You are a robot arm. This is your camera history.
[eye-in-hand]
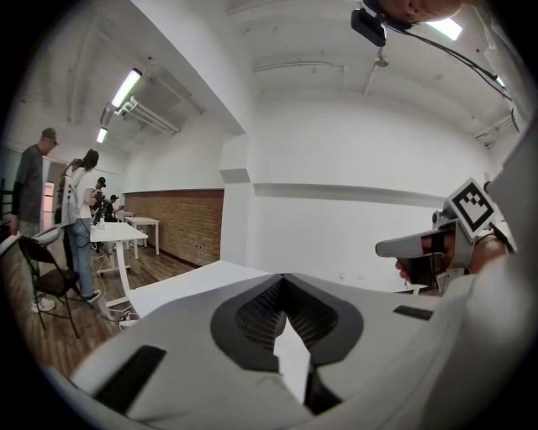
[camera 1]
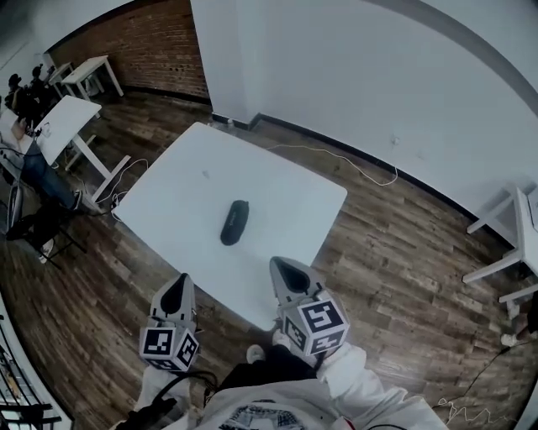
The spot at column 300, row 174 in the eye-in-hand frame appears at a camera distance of 1.42 meters.
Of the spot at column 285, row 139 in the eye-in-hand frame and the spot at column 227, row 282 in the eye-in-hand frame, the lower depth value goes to the spot at column 227, row 282 in the eye-in-hand frame.
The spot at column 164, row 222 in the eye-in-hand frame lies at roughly 2.08 meters from the camera.
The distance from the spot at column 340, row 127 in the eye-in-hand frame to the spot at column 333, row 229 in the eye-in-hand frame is 1.29 meters.
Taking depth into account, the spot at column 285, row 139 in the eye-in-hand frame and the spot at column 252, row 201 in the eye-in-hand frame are 0.91 meters apart.
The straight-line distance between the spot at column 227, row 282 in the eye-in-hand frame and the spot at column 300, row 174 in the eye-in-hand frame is 1.29 meters.
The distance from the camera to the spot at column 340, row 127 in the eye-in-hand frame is 1.31 meters.
